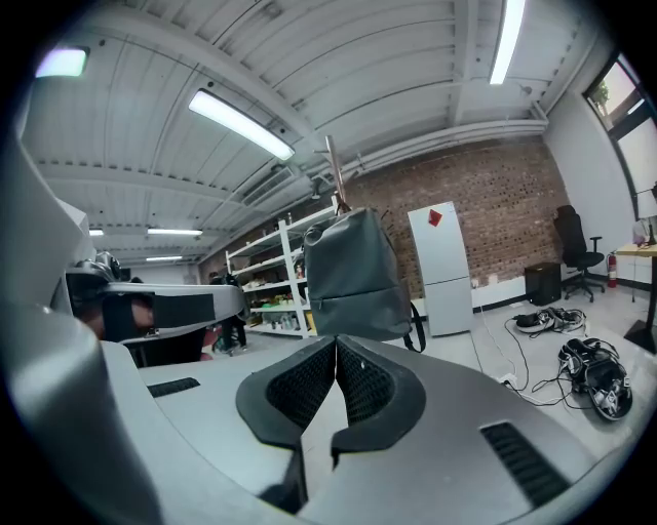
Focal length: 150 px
Operator: How much depth separates the point at (x=228, y=176) from the point at (x=219, y=238), in meters?
Robot: 2.22 m.
Operator: Guess how far the point at (x=438, y=206) is from the lens. (Unit: meters)
Robot: 1.41 m.
Operator: Which of the point at (x=285, y=304) and the point at (x=204, y=233) is at the greater distance from the camera?
Robot: The point at (x=204, y=233).
Operator: Which has the lower depth value, the point at (x=222, y=145) or the point at (x=195, y=279)?
Robot: The point at (x=222, y=145).
